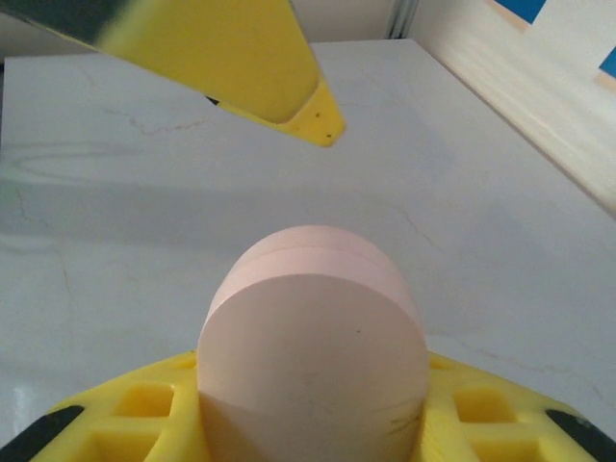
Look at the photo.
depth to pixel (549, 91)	56.4 cm
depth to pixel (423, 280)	39.3 cm
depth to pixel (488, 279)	40.8 cm
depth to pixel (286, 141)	50.1 cm
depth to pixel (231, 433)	6.8 cm
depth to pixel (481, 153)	55.4 cm
